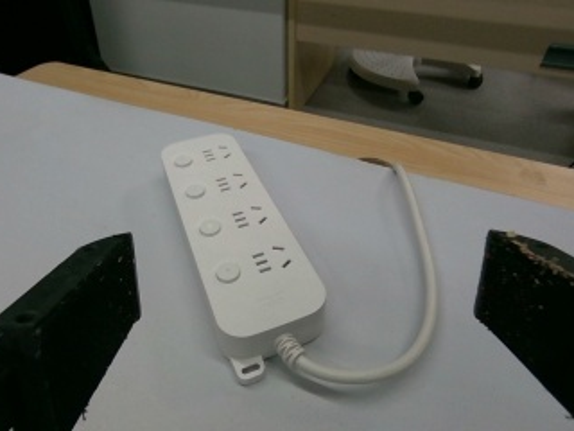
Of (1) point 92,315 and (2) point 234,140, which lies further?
(2) point 234,140

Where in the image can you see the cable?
[429,297]

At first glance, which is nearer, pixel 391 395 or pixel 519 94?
pixel 391 395

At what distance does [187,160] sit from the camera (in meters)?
0.31

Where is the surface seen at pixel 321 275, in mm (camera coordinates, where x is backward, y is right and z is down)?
(-276, 24, 42)

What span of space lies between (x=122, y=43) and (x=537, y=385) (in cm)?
175.4

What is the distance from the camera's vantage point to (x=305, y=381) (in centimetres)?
22.4

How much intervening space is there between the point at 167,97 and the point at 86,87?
12.4 cm

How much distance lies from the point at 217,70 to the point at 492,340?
1.49 m

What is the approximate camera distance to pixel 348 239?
301mm

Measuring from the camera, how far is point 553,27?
41.78 inches

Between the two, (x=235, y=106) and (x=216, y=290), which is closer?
(x=216, y=290)

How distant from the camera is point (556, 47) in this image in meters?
1.07

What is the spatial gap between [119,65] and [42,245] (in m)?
1.59

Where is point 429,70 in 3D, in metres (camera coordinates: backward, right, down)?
(-1.876, 0.674, -0.685)

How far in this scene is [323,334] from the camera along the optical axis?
0.24 m

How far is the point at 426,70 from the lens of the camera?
1.88 meters

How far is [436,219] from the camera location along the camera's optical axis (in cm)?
31.9
